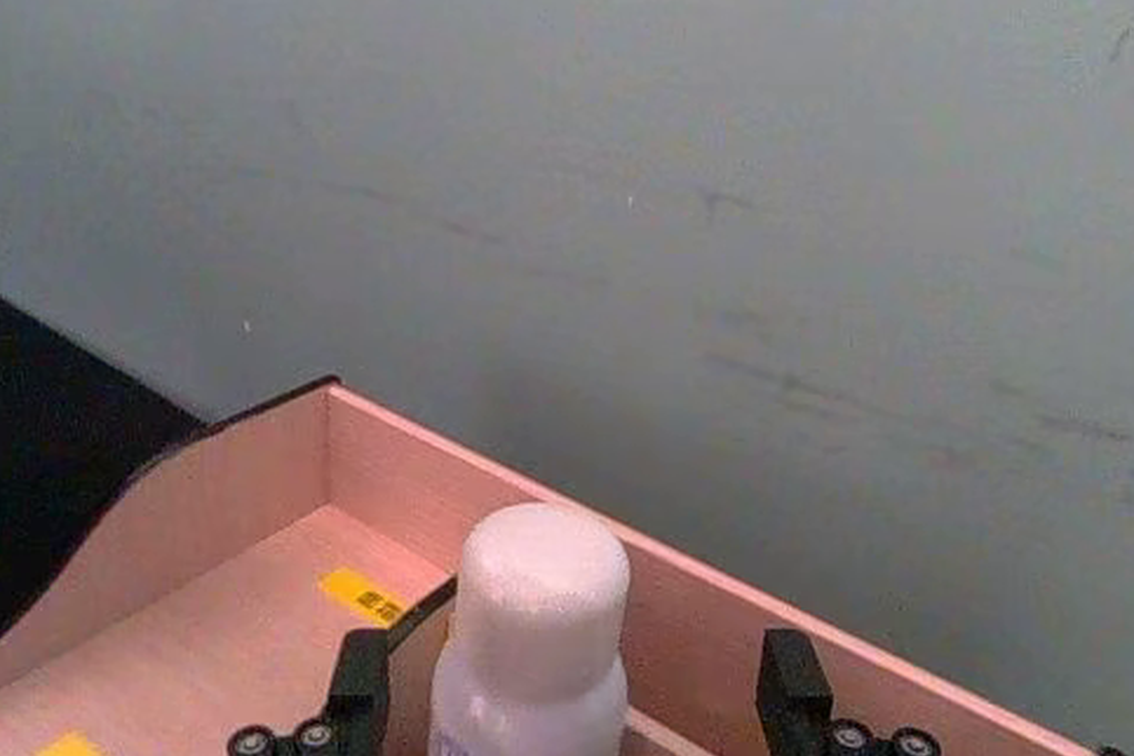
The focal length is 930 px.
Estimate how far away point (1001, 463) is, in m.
0.296
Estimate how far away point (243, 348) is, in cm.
54.4
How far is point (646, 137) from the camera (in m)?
0.335
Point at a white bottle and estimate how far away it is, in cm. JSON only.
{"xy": [529, 682], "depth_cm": 18.5}
